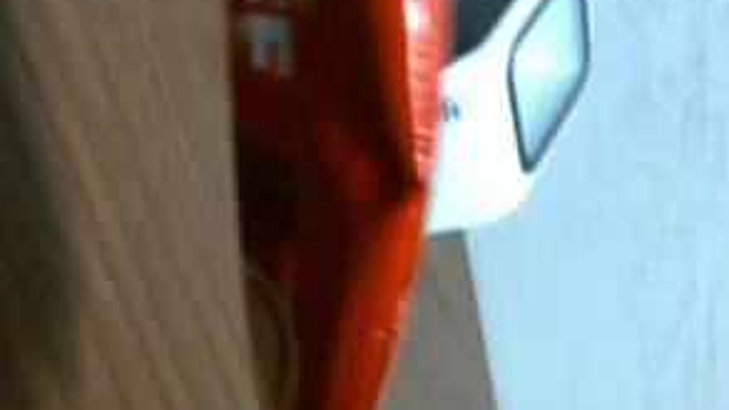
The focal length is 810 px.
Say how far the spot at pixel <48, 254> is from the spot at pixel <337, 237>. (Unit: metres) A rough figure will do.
0.12 metres

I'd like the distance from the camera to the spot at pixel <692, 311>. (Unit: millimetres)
548 millimetres

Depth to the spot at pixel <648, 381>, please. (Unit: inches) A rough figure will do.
23 inches

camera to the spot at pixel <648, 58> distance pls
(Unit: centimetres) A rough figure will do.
45 centimetres

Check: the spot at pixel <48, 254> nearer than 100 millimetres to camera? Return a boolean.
false

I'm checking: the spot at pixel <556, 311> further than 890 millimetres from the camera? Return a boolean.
false

